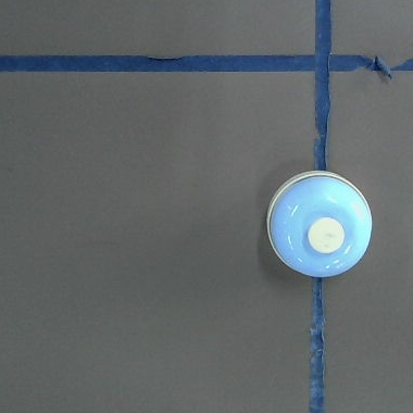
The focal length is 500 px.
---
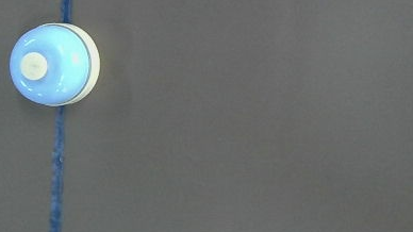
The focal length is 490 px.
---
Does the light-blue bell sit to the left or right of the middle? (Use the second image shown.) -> left
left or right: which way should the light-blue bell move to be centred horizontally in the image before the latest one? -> left
